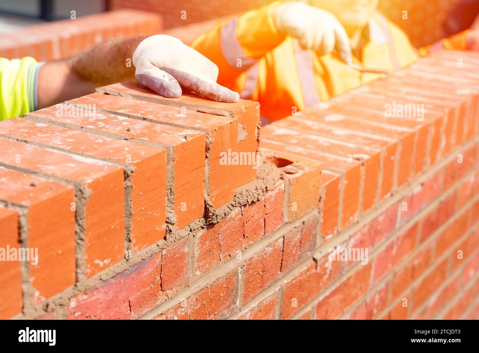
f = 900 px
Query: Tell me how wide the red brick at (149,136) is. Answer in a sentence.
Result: Side to side, the width of the red brick at (149,136) is about 10.9 cm.
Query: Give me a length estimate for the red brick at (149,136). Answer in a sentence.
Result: From one end to the other, the red brick at (149,136) is roughly 20.4 cm.
